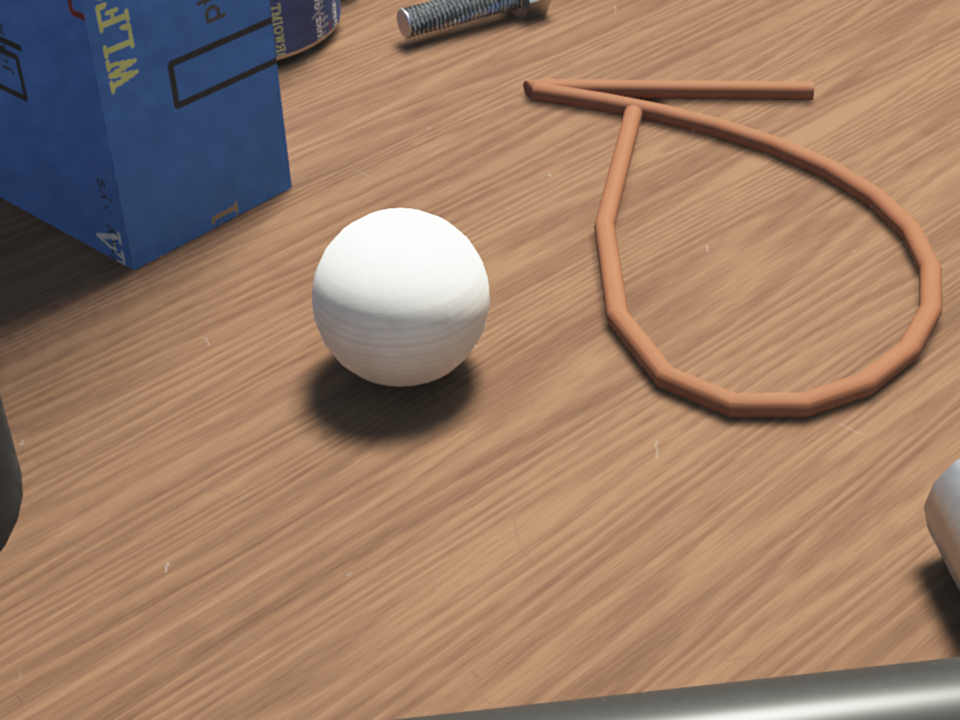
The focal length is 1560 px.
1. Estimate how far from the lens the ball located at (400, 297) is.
About 0.331 m
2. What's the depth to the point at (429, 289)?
About 0.333 m
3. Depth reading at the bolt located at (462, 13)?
About 0.507 m
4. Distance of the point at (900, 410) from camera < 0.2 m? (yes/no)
No
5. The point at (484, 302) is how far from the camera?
About 0.345 m
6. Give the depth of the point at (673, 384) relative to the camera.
About 0.349 m
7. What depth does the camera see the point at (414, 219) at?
About 0.341 m
